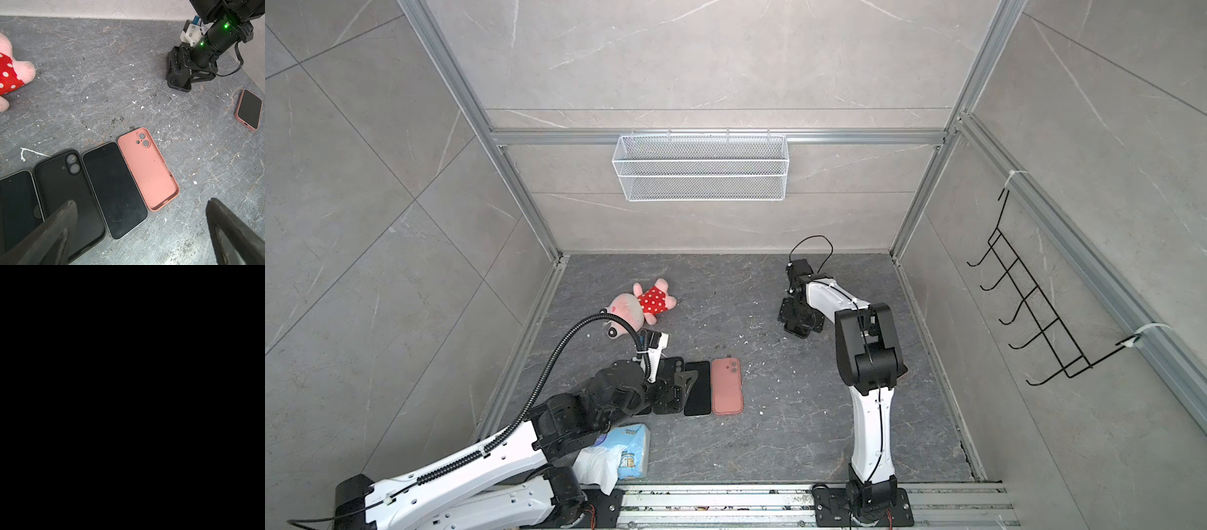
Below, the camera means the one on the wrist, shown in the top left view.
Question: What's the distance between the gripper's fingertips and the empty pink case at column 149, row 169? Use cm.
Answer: 21.3

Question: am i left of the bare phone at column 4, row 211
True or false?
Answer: false

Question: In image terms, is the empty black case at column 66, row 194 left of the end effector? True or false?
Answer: true

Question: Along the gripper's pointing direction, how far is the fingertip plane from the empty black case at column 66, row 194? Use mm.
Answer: 110

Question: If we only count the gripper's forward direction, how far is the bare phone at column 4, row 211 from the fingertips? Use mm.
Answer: 79

